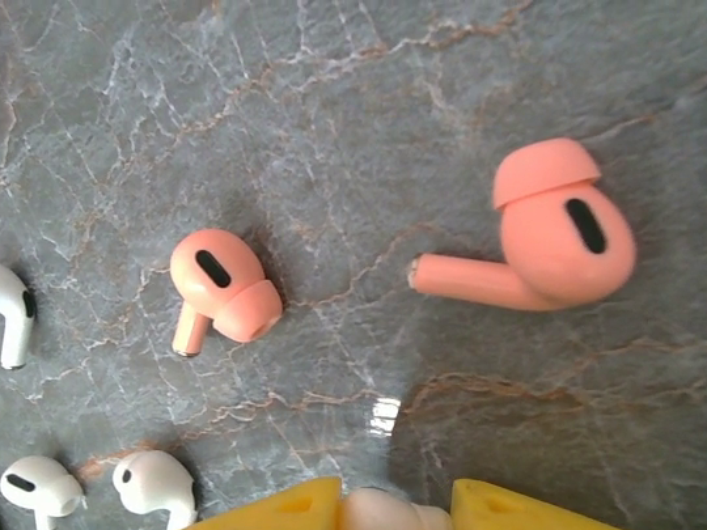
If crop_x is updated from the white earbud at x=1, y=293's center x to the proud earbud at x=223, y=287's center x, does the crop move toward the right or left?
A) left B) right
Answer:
B) right
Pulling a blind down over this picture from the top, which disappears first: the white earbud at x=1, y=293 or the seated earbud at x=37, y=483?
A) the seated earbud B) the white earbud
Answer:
B) the white earbud
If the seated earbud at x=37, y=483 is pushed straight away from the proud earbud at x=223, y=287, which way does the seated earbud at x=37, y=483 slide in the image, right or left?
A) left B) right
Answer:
A) left
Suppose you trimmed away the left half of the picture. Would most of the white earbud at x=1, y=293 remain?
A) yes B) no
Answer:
B) no
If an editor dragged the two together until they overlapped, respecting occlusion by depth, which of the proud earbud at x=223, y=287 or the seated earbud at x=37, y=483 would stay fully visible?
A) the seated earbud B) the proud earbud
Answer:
B) the proud earbud
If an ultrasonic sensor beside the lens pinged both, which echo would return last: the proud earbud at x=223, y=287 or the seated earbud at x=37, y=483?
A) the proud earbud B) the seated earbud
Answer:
B) the seated earbud
